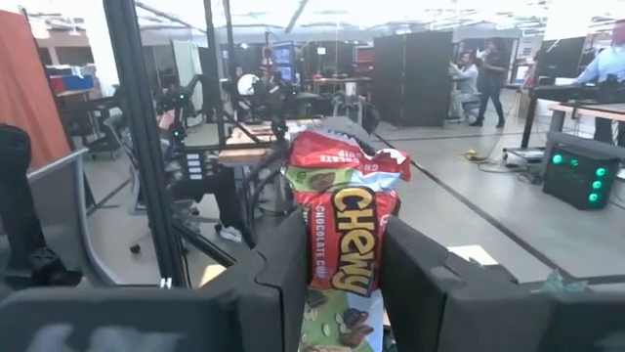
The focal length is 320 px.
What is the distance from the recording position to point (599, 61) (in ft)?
11.472

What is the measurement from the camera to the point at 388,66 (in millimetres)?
5565

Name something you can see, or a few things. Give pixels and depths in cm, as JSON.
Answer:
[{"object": "red-wrapped chewy granola bar", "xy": [341, 243], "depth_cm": 8.9}]

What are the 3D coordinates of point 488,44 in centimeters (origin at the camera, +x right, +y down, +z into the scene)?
(274.1, -203.1, 484.4)

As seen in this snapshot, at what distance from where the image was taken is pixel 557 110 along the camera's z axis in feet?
12.457

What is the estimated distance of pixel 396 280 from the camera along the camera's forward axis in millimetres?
83

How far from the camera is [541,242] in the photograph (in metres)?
2.668

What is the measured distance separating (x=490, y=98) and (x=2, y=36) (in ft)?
19.549

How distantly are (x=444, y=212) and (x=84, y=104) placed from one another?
4.318m

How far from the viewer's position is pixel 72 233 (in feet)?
3.169

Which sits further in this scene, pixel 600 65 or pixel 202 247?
pixel 600 65

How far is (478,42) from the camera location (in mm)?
5061

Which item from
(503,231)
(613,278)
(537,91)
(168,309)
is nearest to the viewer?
(168,309)

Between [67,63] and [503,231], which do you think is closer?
[503,231]

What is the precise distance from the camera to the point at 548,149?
3.644 m

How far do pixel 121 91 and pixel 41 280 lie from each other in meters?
0.350

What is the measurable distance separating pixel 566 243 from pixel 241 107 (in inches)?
118.60

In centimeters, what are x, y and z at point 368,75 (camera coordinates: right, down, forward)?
(100.0, -176.9, 559.2)
